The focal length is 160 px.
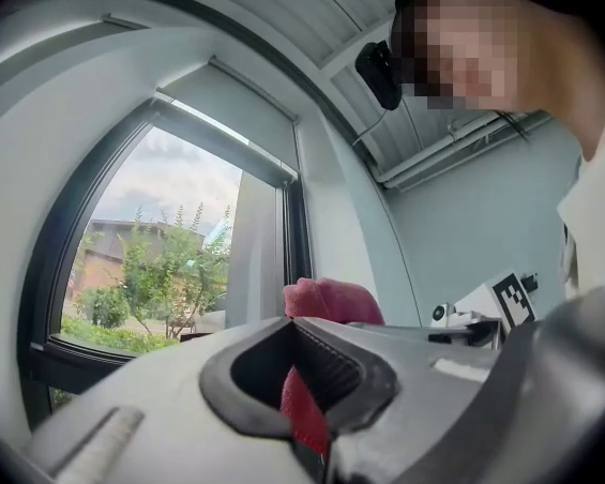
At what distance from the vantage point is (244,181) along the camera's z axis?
1.58 metres

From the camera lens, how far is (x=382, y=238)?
0.74 meters

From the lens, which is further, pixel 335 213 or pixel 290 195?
pixel 290 195

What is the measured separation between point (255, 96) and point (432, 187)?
2069mm

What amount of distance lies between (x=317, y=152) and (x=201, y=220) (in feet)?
7.53

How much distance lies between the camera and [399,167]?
61.35 inches

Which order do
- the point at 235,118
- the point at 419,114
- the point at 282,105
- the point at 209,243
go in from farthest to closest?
the point at 209,243 → the point at 419,114 → the point at 282,105 → the point at 235,118

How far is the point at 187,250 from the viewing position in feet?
6.90

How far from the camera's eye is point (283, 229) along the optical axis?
2.251 feet

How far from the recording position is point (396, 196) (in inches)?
74.60

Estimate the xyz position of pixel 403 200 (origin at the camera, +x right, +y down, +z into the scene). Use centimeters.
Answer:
(126.4, -50.5, 183.0)

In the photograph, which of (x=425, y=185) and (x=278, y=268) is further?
(x=425, y=185)

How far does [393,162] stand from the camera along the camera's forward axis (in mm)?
1882

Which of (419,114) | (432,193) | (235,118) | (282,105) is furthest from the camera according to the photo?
(432,193)

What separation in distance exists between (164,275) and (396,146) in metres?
3.48

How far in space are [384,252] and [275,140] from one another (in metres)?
0.78

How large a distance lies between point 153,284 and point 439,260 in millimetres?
3446

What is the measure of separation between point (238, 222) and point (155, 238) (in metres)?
1.57

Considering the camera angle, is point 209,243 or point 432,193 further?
point 209,243

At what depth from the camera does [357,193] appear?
67.3 centimetres

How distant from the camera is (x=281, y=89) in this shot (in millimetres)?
848

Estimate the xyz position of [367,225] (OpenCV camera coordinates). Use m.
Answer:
(0.254, -0.063, 0.607)

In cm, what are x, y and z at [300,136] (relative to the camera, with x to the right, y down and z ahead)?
(-0.5, -70.4, 95.8)
